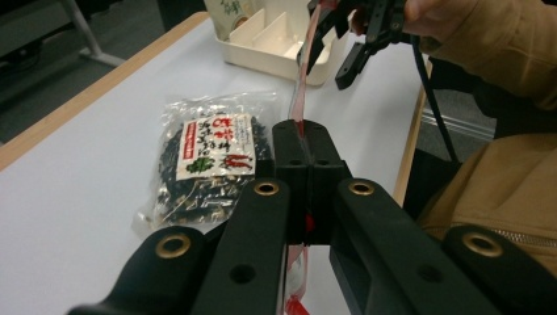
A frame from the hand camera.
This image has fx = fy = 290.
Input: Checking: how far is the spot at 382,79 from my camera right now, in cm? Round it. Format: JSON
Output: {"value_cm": 52}
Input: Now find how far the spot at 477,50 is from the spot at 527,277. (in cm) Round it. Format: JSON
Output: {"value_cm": 38}
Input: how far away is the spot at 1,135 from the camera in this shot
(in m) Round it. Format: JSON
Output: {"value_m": 1.38}
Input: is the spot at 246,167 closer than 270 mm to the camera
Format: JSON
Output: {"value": false}
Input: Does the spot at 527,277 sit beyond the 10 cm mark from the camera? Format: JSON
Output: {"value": false}
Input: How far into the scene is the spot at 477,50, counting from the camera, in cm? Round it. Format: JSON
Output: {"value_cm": 34}
